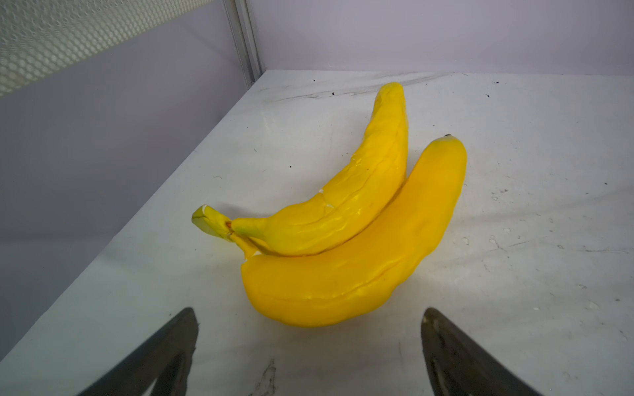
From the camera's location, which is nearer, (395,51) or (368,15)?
(368,15)

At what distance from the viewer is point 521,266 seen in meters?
0.15

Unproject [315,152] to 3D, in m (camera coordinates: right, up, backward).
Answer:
(0.005, 0.045, -0.249)

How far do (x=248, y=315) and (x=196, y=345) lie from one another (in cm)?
3.5

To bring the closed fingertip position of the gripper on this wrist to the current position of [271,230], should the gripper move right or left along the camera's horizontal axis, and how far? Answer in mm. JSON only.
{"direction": "left", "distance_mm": 22}

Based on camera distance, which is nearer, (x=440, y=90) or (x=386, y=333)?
(x=386, y=333)

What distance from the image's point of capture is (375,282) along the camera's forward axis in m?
0.11

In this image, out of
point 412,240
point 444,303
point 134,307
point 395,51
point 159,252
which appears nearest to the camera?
point 412,240

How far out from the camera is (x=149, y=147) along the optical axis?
0.27 metres

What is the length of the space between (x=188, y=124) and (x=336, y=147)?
22.2 cm

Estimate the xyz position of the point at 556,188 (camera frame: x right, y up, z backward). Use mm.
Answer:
(202, 5, -183)

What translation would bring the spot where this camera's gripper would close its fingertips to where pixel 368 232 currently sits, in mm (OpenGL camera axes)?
(32, 32, -30)

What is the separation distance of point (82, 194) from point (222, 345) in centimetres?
20.2

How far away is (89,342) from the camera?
0.15 meters

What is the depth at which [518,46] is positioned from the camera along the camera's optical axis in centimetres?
32.1

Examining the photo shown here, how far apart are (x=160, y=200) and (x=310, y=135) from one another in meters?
0.18

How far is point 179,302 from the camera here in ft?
0.53

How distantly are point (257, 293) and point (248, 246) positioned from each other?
3.2 cm

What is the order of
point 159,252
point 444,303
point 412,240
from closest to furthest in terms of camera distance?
1. point 412,240
2. point 444,303
3. point 159,252

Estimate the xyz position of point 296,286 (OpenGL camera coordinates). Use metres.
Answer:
(-0.008, -0.044, -0.116)

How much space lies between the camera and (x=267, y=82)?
37.9 cm

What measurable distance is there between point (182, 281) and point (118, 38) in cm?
15.5

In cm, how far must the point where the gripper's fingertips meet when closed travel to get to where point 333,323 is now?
2.5

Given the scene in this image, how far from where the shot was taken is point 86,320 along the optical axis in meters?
0.16

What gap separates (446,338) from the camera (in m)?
0.08

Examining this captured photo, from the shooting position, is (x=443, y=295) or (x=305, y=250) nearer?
(x=305, y=250)

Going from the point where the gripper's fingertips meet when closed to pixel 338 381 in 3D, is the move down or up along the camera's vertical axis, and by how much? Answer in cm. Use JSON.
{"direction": "down", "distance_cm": 4.6}
